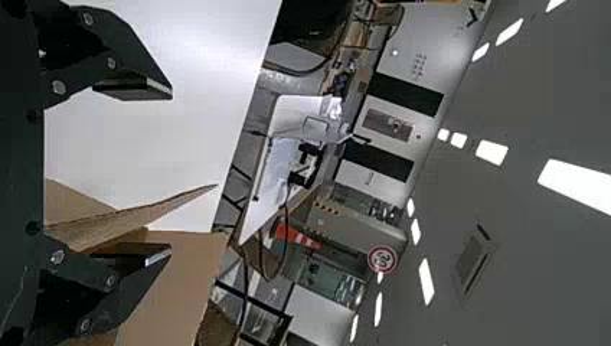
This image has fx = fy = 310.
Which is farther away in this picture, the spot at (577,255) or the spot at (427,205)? The spot at (427,205) is the more distant one.
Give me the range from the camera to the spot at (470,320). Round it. Around 3.4 m.
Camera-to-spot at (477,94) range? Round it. Looks like 7.0 m.
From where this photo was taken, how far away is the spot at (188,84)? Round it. Looks like 0.4 m.
